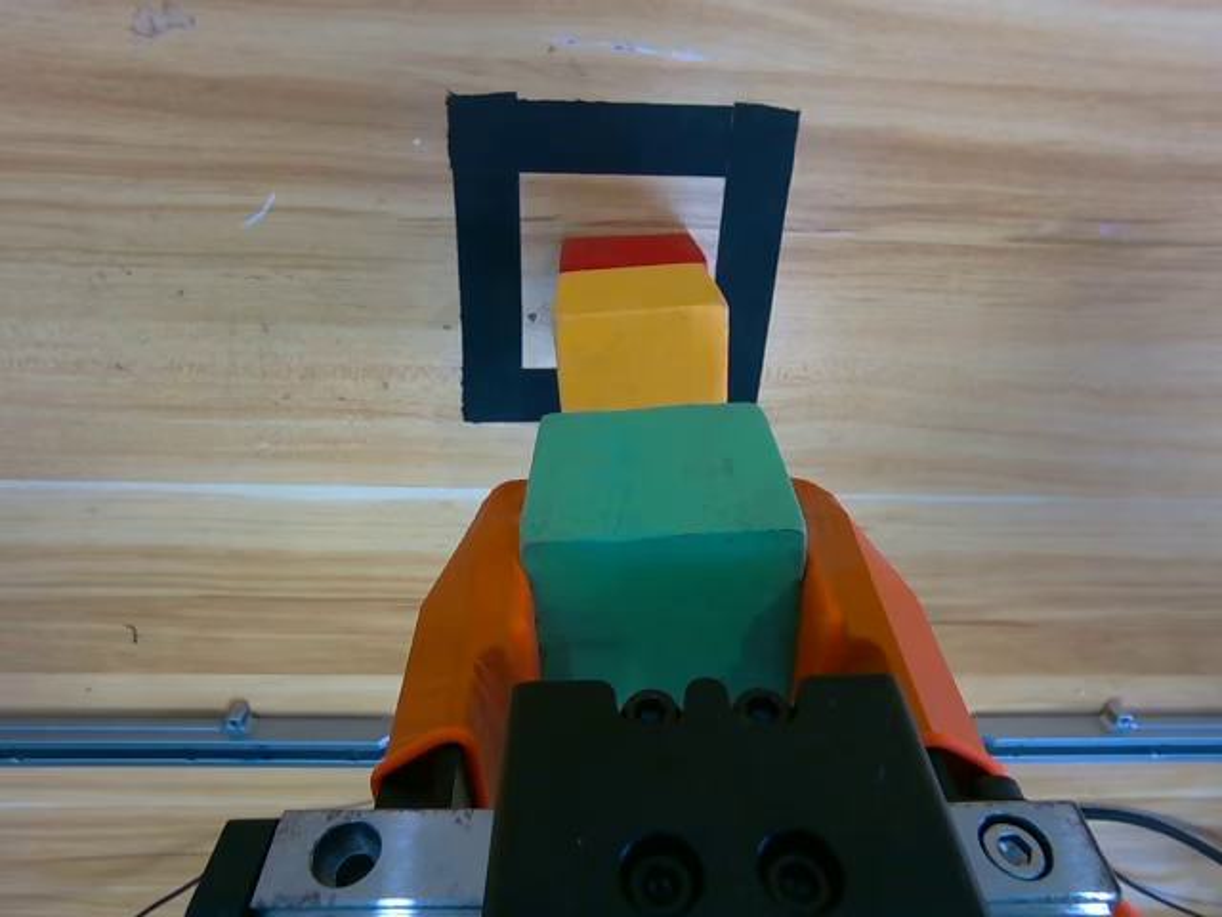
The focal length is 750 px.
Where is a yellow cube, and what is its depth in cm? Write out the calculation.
Location: (642, 333)
Endpoints: (555, 343), (729, 331)
Apparent span = √((729 − 555)² + (343 − 331)²) = 174 px
True span ≈ 3.9 cm
Depth = focal length × true span / apparent span = 750 × 3.9 / 174 = 16.8 cm
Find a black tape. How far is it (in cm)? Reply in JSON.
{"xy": [503, 134], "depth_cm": 22.0}
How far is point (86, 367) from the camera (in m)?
0.248
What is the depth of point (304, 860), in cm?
7.4
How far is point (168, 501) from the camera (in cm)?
27.3
